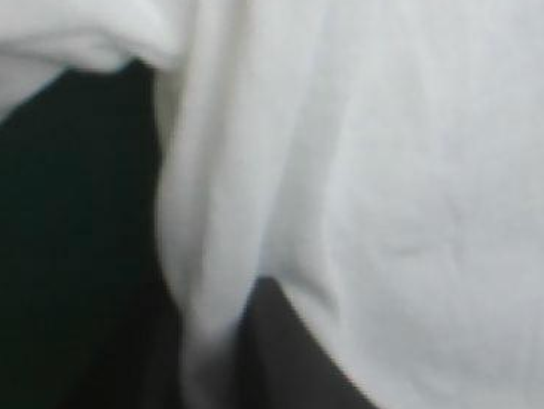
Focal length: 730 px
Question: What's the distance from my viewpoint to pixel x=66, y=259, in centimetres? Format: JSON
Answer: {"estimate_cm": 11.2}

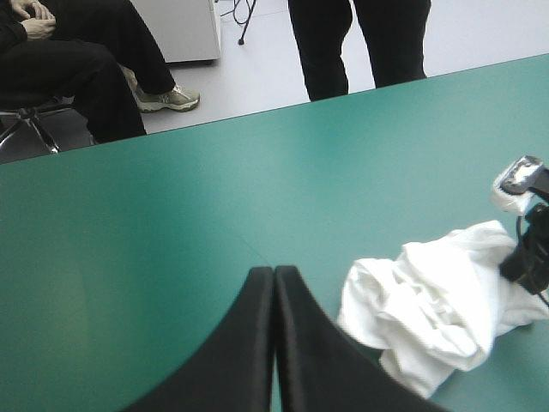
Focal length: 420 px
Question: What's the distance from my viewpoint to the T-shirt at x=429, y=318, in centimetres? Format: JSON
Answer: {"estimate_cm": 40.5}

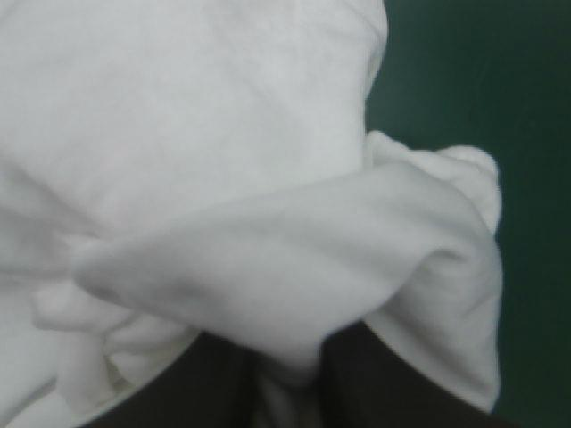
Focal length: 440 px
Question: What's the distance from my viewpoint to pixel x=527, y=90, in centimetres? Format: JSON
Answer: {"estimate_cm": 16.2}

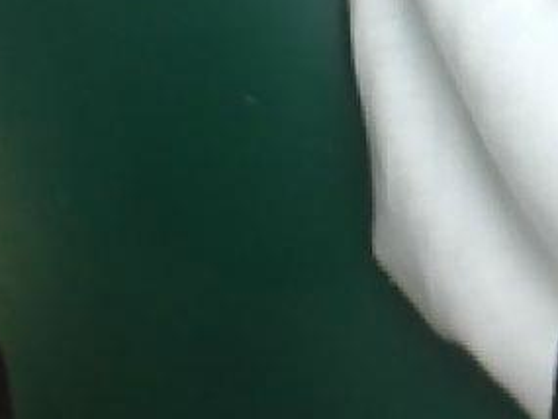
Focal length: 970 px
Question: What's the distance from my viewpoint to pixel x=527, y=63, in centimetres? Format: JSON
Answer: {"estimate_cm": 14.8}

